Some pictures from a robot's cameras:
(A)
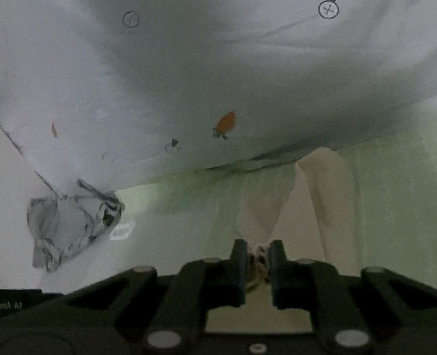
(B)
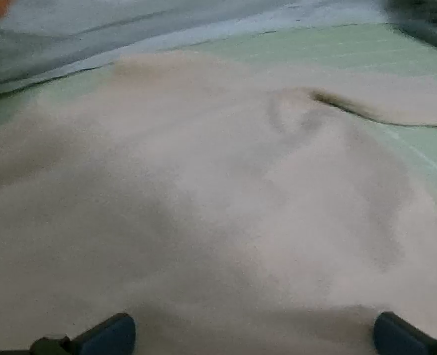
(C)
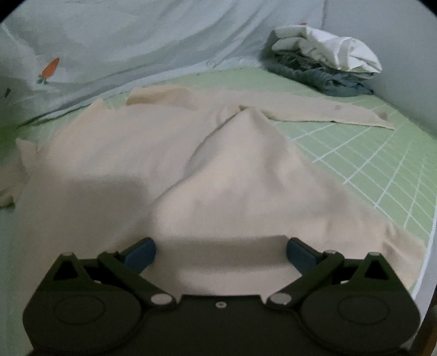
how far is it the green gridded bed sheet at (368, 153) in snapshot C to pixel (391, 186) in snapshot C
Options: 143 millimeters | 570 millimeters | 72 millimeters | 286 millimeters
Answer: 72 millimeters
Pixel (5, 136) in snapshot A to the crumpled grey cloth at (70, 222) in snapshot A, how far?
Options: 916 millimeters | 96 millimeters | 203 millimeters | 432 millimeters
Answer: 432 millimeters
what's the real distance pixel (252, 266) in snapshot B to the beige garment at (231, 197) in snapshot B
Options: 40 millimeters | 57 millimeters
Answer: 57 millimeters
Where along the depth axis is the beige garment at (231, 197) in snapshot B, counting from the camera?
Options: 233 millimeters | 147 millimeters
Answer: 233 millimeters
